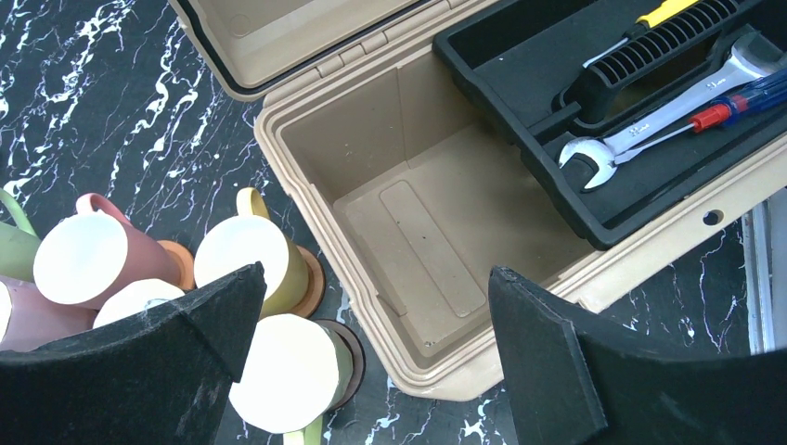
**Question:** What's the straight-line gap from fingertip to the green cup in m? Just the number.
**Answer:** 0.444

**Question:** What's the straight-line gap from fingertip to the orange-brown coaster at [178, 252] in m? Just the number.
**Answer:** 0.377

